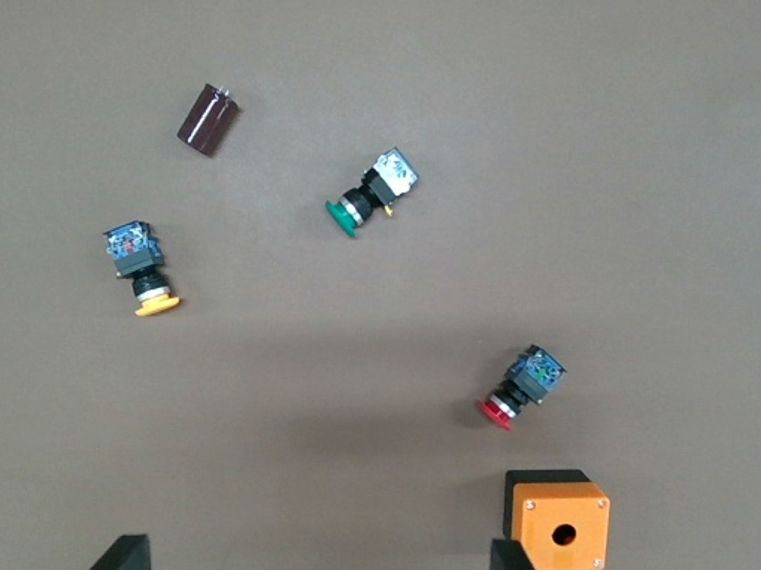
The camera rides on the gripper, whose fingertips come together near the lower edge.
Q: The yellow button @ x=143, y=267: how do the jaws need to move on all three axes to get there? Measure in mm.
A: Using the gripper's own axes, the move from the fingertips to the yellow button @ x=143, y=267 is 175 millimetres left, 84 millimetres up and 347 millimetres forward.
